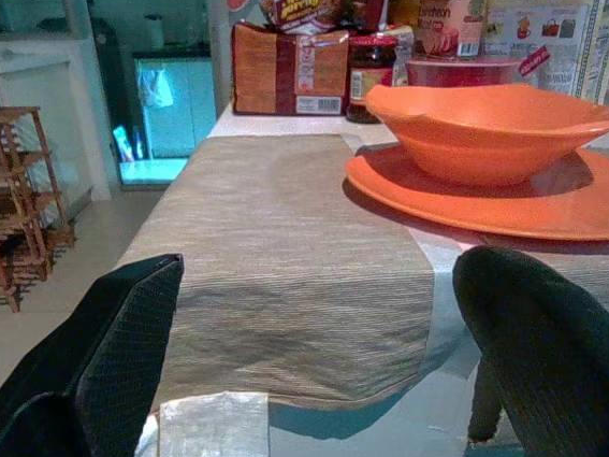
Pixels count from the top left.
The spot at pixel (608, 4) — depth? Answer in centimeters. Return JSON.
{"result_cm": 49.7}
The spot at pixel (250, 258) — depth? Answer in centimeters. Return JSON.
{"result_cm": 24.6}
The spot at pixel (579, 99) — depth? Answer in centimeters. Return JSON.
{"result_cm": 36.6}
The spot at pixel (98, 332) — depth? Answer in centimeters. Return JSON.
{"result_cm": 6.7}
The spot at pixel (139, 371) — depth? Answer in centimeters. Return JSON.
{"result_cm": 7.7}
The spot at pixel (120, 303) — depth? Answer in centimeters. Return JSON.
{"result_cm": 7.3}
